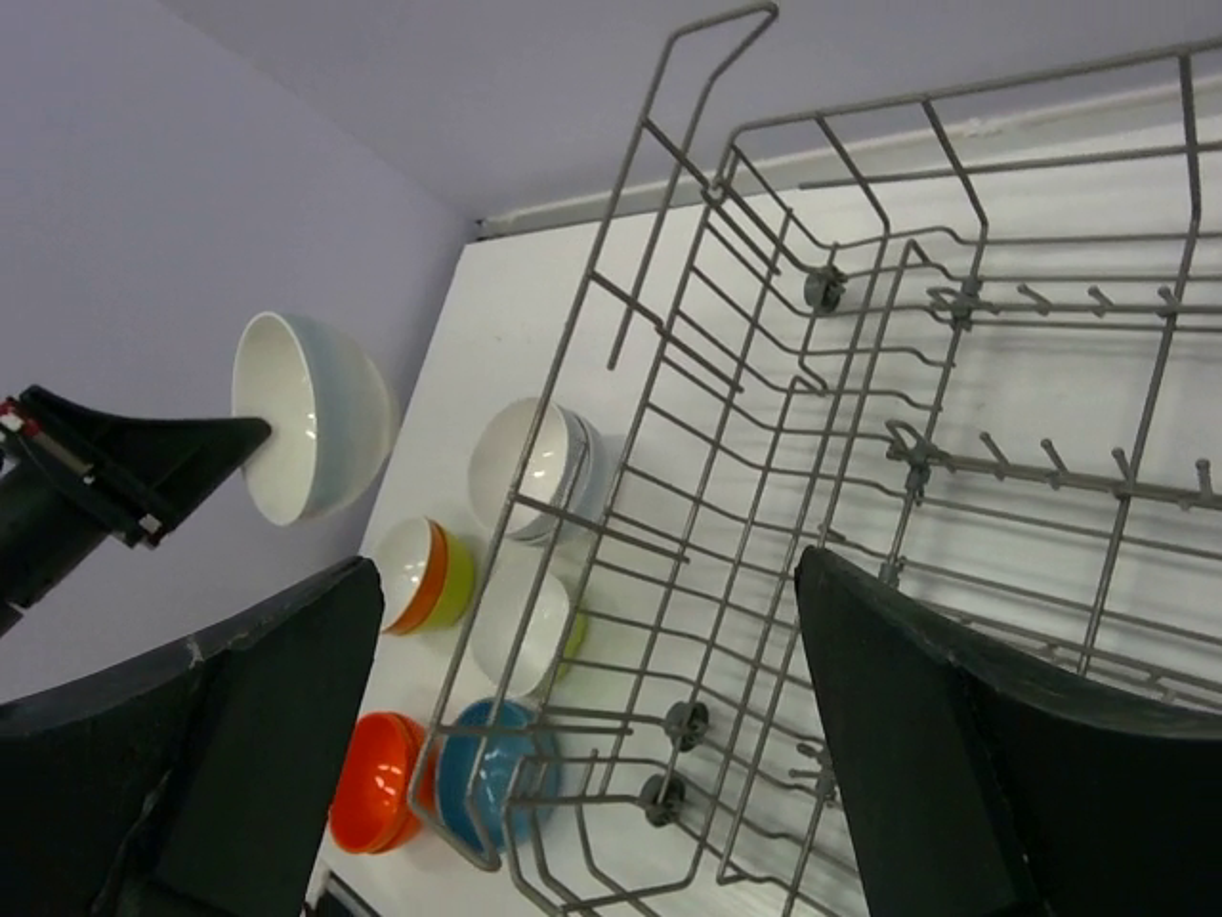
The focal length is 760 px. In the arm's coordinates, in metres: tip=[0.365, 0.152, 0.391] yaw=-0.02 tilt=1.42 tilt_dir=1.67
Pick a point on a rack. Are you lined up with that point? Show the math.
Rack: at (850, 335)
Spot straight below the gripper: (1016, 751)
Error right in the picture ≈ -0.038 m
Error up in the picture ≈ 0.276 m
Picture right, in the arm's axes = (cos(yaw), sin(yaw)) = (cos(-0.02), sin(-0.02)) = (1.000, -0.020)
Picture up, in the arm's axes = (-sin(yaw), cos(yaw)) = (0.020, 1.000)
Move = error right × picture right + error up × picture up = -0.038 × (1.000, -0.020) + 0.276 × (0.020, 1.000) = (-0.032, 0.277) m
Target = tip + move = (0.365, 0.152) + (-0.032, 0.277) = (0.333, 0.429) m
Distance to move = √((-0.032)² + 0.277²) = 0.279 m
Lined up (within 0.02 m)? 0.279 ≥ 0.02, so no
